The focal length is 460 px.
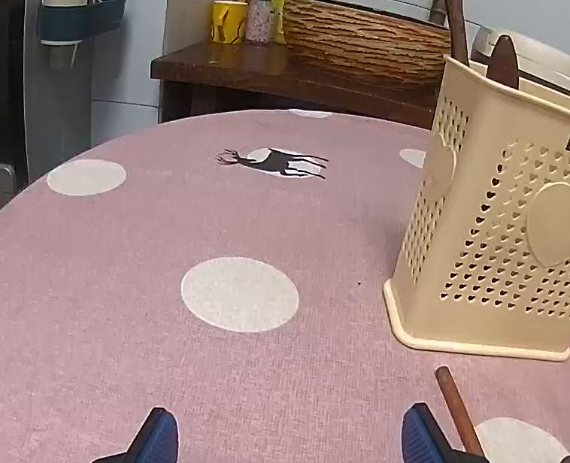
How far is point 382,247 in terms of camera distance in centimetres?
34.3

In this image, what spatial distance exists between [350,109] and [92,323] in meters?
0.664

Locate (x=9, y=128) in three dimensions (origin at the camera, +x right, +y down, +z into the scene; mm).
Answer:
(-482, -197, 699)

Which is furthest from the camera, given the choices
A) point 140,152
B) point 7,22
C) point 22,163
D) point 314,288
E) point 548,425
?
point 22,163

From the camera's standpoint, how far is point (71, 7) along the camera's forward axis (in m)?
0.631

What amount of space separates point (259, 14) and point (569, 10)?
0.837 m

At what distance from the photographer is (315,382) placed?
22.2 centimetres

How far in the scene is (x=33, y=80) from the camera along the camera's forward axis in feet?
2.302

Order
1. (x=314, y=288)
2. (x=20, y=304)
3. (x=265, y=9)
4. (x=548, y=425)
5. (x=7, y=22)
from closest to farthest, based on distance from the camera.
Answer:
(x=548, y=425) < (x=20, y=304) < (x=314, y=288) < (x=7, y=22) < (x=265, y=9)

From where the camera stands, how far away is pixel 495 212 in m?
0.205

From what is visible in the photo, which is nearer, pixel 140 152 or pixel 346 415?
pixel 346 415

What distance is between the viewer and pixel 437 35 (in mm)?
770

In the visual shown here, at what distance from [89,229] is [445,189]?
0.236 m

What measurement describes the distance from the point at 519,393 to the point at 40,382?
0.261 m

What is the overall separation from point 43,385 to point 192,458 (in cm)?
8.2

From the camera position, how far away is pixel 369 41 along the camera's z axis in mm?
771

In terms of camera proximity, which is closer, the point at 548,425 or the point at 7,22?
the point at 548,425

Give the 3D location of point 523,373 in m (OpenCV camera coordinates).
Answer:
(0.148, 0.083, 0.248)

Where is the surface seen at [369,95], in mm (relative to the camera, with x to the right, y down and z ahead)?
(147, -244, 785)

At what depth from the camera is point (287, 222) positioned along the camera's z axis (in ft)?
1.159

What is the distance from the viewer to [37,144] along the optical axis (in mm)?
777

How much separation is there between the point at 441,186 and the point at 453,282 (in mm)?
52

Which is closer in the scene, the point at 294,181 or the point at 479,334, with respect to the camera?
the point at 479,334
